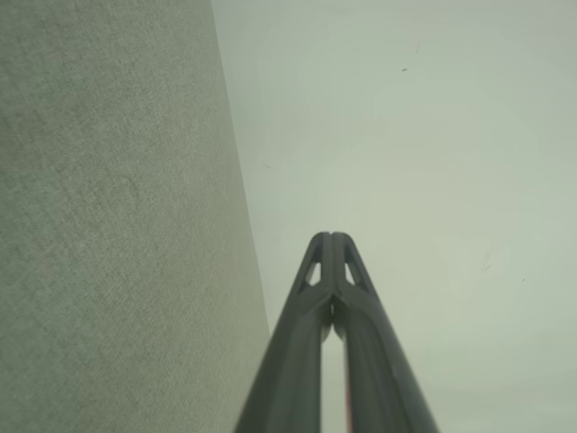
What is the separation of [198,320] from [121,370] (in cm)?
10.1

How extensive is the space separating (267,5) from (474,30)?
0.311 meters

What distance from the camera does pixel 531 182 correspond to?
53.3 cm

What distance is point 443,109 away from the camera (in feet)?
1.723

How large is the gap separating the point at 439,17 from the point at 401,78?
0.319 feet

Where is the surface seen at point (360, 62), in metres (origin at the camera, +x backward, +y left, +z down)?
(-0.525, -0.116, -0.246)

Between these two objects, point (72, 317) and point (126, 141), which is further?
point (126, 141)

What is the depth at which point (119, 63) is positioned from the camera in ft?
0.650

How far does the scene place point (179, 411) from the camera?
0.889ft

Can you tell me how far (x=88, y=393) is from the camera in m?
0.179

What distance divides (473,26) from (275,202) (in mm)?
440

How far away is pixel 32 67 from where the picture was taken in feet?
0.482

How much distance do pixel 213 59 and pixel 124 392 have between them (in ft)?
1.014

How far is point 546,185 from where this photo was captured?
0.529 metres

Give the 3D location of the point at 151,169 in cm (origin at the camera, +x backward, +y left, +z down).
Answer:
(-22.9, 9.1, -3.2)

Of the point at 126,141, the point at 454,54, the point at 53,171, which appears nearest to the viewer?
the point at 53,171

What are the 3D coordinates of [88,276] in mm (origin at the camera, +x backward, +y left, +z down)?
(-178, 104, 31)

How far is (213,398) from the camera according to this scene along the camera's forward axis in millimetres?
342

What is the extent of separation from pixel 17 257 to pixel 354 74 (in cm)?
51.4

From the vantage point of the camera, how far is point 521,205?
0.553 m

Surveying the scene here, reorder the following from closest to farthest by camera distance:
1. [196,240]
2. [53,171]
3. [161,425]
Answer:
[53,171] → [161,425] → [196,240]

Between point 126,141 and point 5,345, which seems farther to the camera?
point 126,141

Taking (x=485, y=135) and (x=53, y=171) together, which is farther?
(x=485, y=135)
